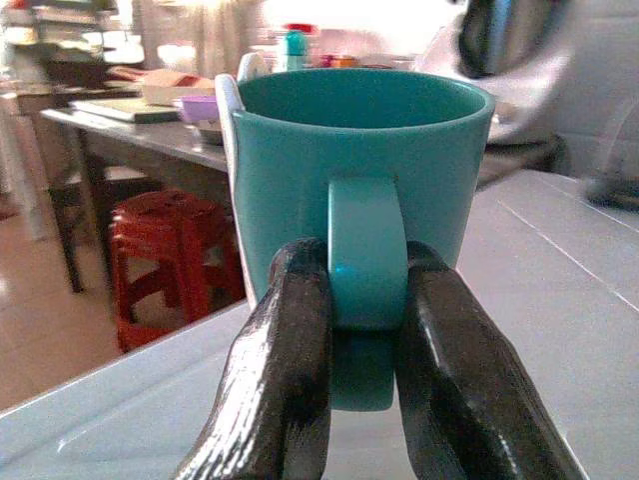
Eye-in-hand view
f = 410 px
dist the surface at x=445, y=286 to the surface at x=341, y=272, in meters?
0.018 meters
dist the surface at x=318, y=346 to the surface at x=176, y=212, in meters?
1.072 meters
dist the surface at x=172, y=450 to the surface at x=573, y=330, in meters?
0.217 meters
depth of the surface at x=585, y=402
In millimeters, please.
181 millimeters
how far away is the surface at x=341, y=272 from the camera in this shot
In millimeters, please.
72 millimeters
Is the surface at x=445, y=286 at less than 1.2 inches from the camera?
No
